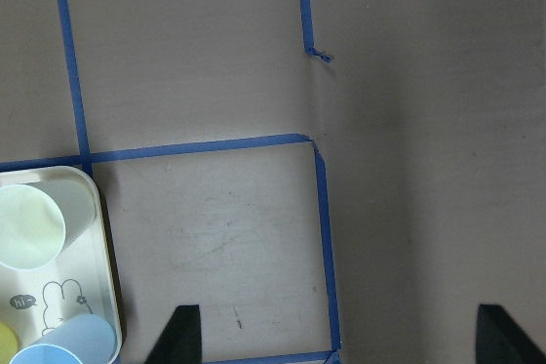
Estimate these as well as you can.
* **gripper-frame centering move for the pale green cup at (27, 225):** 301 millimetres to the left / 53 millimetres down
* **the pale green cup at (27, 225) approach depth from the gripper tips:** 295 millimetres
